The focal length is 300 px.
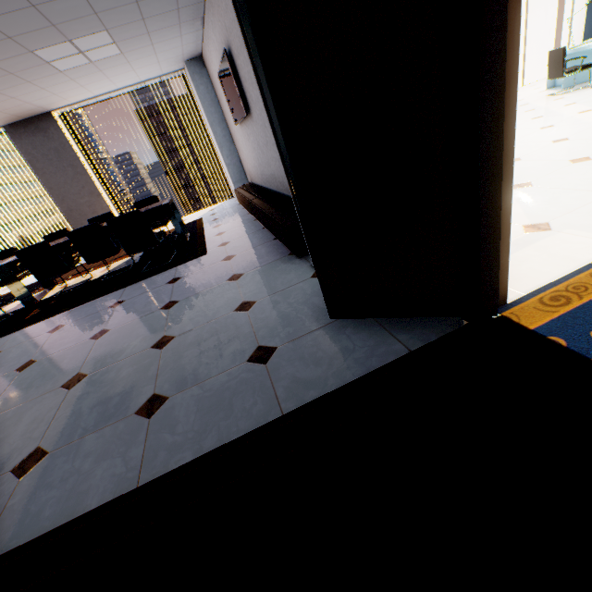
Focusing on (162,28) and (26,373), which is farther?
(162,28)

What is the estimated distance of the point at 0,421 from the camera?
7.36 feet

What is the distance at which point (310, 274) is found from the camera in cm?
275

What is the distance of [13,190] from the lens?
6275cm

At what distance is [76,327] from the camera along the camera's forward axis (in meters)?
3.44

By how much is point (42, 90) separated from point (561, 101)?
972 centimetres

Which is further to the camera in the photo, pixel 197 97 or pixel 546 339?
pixel 197 97

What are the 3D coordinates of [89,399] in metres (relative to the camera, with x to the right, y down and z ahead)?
(-1.49, 0.74, 2.13)

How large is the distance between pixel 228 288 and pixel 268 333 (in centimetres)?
110

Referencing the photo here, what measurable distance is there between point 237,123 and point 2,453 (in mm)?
5396

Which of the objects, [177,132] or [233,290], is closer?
[233,290]

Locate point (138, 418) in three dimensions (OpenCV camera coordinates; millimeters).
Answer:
(-957, 744, 1796)

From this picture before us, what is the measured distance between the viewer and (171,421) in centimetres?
169

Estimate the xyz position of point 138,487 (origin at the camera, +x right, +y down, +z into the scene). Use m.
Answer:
(-0.73, 0.89, 1.38)

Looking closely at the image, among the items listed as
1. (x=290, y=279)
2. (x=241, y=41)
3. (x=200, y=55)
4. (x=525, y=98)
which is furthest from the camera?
(x=525, y=98)

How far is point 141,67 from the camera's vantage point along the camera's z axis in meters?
5.75

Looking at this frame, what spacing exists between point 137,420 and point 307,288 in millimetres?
1535

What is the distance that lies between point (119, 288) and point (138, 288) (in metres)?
0.45

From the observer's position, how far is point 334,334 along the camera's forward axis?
6.24 ft

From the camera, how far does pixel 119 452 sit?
161cm

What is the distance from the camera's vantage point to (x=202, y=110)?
23.1 ft

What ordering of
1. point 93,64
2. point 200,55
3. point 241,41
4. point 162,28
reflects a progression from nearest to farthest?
point 241,41
point 162,28
point 93,64
point 200,55

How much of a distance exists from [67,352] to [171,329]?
3.96 feet
